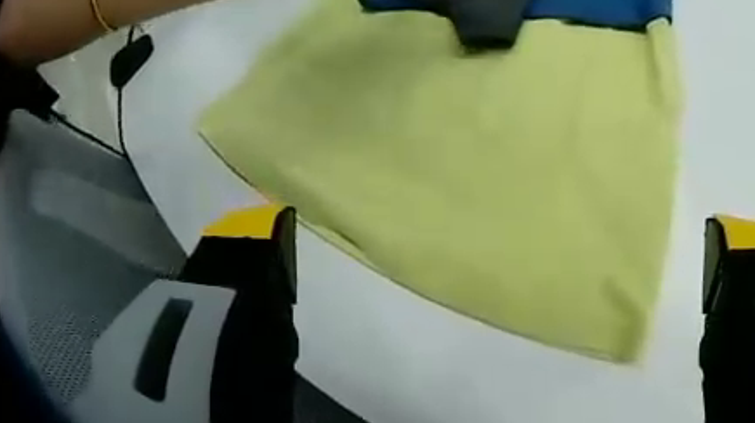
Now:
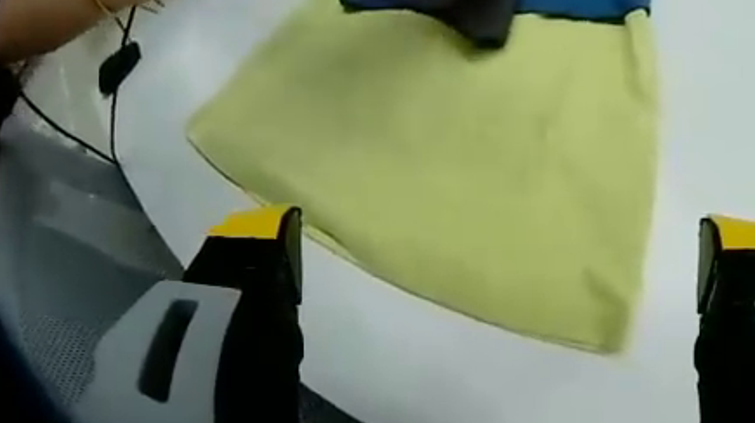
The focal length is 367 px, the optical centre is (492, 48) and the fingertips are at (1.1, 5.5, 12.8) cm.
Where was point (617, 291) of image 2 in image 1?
[634, 302]
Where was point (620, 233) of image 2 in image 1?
[637, 242]
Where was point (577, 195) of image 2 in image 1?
[593, 202]
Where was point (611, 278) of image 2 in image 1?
[629, 287]
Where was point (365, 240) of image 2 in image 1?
[376, 241]
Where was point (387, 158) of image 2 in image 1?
[401, 160]
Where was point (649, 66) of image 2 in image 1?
[671, 75]
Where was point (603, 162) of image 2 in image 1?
[621, 170]
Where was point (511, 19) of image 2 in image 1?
[529, 24]
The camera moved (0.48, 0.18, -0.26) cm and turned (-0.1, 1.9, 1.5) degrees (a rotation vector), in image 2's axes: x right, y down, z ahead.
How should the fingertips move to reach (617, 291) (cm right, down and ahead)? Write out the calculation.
Same point in image 1: (634, 302)
Lens distortion: too large to triangulate
Depth by eye ≈ 13.9 cm
Right of the camera ≈ 6.0 cm
Down from the camera ≈ 11.6 cm
From the fingertips = (right, down, depth) - fingertips = (6.0, 11.6, 13.9) - (1.1, 5.5, 12.8) = (4.9, 6.1, 1.1) cm
Is that point where the fingertips would close? no
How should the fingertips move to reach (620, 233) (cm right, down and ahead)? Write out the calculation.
Same point in image 1: (637, 242)
Lens distortion: too large to triangulate
Depth by eye ≈ 16.3 cm
Right of the camera ≈ 6.6 cm
Down from the camera ≈ 9.5 cm
From the fingertips = (right, down, depth) - fingertips = (6.6, 9.5, 16.3) - (1.1, 5.5, 12.8) = (5.5, 4.0, 3.5) cm
Is that point where the fingertips would close? no
